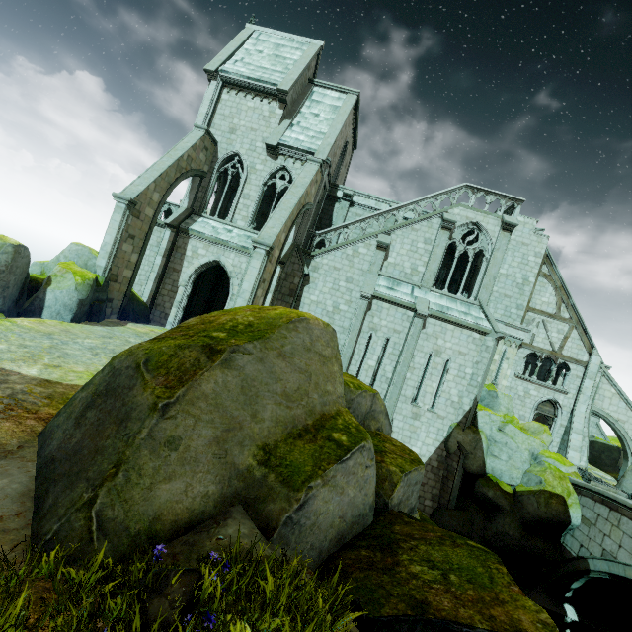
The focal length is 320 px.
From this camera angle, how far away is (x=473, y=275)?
20.8 meters

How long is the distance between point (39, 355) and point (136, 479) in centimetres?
685

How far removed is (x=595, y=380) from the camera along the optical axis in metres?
20.3

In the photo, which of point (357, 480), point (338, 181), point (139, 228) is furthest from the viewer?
point (338, 181)

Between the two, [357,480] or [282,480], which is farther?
[357,480]

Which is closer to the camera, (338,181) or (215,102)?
(215,102)

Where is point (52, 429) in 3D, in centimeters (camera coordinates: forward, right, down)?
(497, -414, 178)

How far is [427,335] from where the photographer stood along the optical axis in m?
17.5

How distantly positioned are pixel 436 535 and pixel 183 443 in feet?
15.3

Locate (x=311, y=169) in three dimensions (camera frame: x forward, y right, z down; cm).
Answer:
(1725, -24, -801)

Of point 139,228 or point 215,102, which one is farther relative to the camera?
point 215,102

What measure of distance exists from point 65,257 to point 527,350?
2656cm

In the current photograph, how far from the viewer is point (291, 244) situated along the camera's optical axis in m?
18.4

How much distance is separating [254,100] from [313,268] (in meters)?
11.1

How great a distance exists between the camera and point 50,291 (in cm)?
1216

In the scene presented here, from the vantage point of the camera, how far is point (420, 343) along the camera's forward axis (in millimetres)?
17516

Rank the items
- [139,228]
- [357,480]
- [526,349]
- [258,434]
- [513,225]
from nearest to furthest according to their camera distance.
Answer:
[258,434] < [357,480] < [139,228] < [513,225] < [526,349]

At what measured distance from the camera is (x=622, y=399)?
66.0 ft

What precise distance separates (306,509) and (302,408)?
1.80 metres

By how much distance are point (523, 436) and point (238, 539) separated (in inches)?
668

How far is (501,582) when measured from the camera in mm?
4332

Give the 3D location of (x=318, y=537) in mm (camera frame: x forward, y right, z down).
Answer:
(4707, 37, 3302)

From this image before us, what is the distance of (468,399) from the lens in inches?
666
